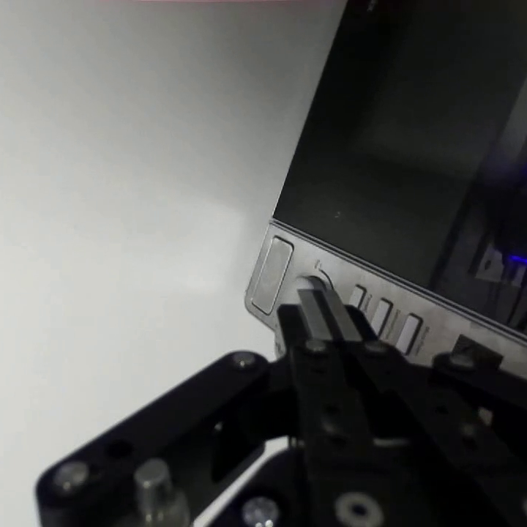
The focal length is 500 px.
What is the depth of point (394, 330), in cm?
29.7
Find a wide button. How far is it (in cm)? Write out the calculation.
Location: (272, 274)
Opposite edges: (259, 309), (283, 240)
Size in the image = √((283 - 259)² + (309 - 240)²) = 73 px
Actual size ≈ 5.8 cm
Depth = focal length · actual size / size in the image = 500 · 5.8 / 73 = 39.7 cm
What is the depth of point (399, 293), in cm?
29.8
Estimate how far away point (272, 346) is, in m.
0.479
